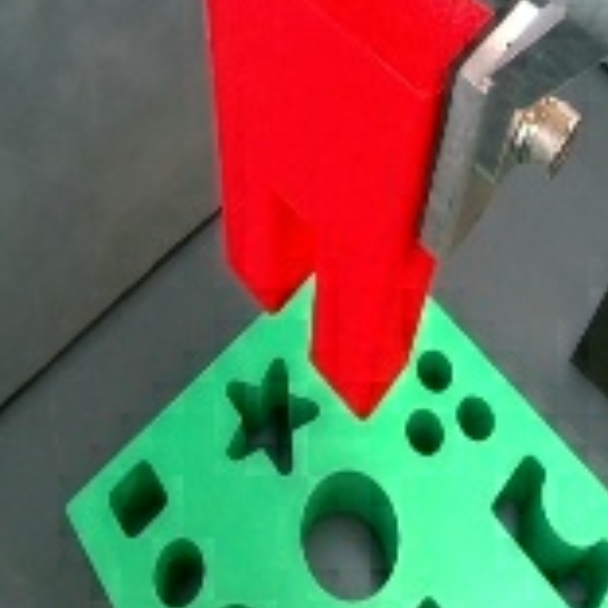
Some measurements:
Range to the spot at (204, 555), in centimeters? 33.2 cm
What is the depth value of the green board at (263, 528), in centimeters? 33.8 cm
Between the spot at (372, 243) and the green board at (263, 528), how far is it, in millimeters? 222 mm
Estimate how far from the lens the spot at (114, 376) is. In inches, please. 16.9 in
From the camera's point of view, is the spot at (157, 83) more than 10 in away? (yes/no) Yes
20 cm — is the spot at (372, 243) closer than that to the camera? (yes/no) Yes
